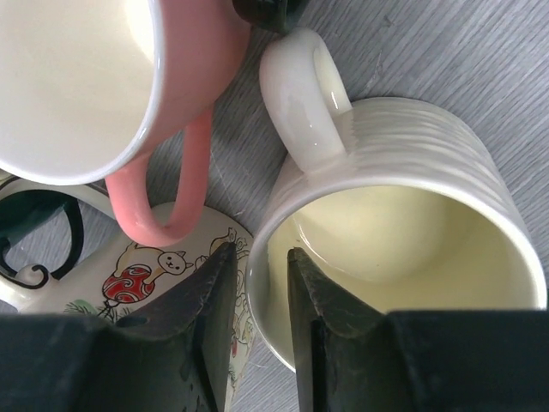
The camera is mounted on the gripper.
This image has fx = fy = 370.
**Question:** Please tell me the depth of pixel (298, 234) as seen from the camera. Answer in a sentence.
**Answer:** The z-distance from the camera to pixel (298, 234) is 20.6cm.

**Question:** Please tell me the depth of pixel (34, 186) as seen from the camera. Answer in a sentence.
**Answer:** The z-distance from the camera to pixel (34, 186) is 18.3cm.

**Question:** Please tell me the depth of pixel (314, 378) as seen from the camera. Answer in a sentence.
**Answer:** The z-distance from the camera to pixel (314, 378) is 7.3cm.

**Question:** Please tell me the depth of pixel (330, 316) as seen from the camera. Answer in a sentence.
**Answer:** The z-distance from the camera to pixel (330, 316) is 7.9cm.

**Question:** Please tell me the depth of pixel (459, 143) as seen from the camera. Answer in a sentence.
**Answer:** The z-distance from the camera to pixel (459, 143) is 12.5cm.

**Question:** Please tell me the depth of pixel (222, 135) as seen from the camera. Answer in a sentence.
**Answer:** The z-distance from the camera to pixel (222, 135) is 19.6cm.

